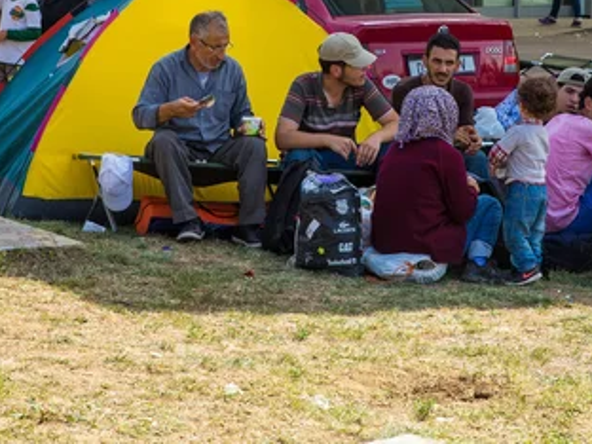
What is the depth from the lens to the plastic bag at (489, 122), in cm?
1021.1
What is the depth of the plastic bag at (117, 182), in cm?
942.2
